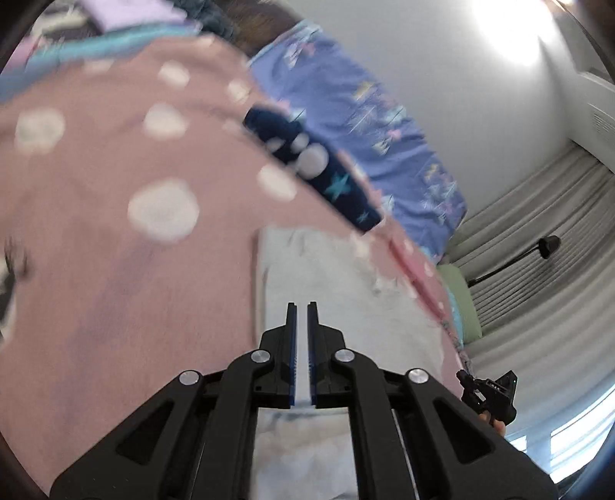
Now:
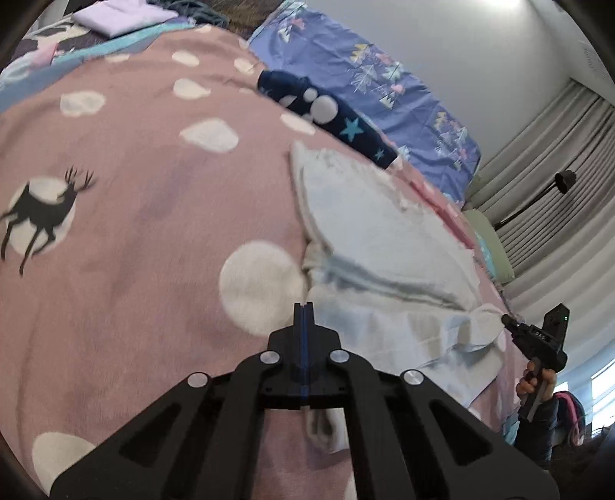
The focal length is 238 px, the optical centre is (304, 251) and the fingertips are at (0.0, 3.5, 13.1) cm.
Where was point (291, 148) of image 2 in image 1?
[261, 233]
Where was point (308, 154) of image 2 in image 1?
[280, 236]
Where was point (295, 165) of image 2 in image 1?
[260, 261]
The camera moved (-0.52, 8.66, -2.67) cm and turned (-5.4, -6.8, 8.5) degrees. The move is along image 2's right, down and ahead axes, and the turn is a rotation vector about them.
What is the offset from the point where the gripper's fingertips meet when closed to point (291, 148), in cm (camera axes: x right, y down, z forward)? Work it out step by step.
Match in image 1: (261, 233)
Lens distortion: too large to triangulate
Depth by eye: about 26.7 cm
Right of the camera: about -1.6 cm
Down from the camera: about -12.4 cm
Offset = (right, down, depth) - fingertips = (-1.6, -12.4, 26.7) - (0.0, 3.5, 13.1) = (-1.6, -15.9, 13.6) cm
Would closing now pinch that exact spot? no
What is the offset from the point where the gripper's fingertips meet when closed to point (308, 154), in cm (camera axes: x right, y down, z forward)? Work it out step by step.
Match in image 1: (280, 236)
Lens distortion: too large to triangulate
Depth by eye: about 28.3 cm
Right of the camera: about 0.5 cm
Down from the camera: about -12.3 cm
Offset = (right, down, depth) - fingertips = (0.5, -12.3, 28.3) - (0.0, 3.5, 13.1) = (0.5, -15.8, 15.2) cm
Would closing now pinch that exact spot? no
